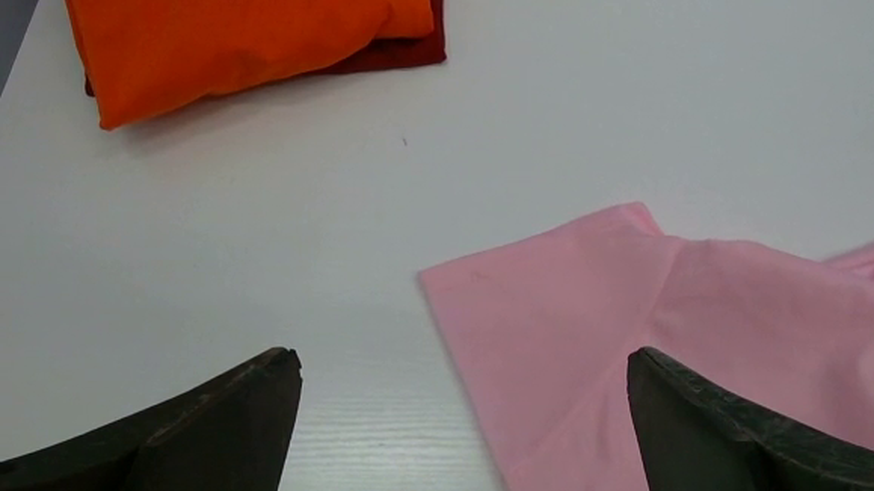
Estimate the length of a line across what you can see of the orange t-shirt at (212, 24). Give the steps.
Real size ~ 22.0 cm
Edge pixels: (73, 24), (432, 24)
Size in pixels = 432 - 73 = 359 px
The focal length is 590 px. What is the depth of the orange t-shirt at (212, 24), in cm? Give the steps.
Distance from the camera = focal length * real size / size in pixels = 590 * 22.0 / 359 = 36.2 cm
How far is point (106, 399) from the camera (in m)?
0.332
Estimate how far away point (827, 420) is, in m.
0.340
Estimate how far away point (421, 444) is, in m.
0.330
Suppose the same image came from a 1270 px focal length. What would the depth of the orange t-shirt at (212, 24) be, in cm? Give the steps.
Distance from the camera = focal length * real size / size in pixels = 1270 * 22.0 / 359 = 77.8 cm
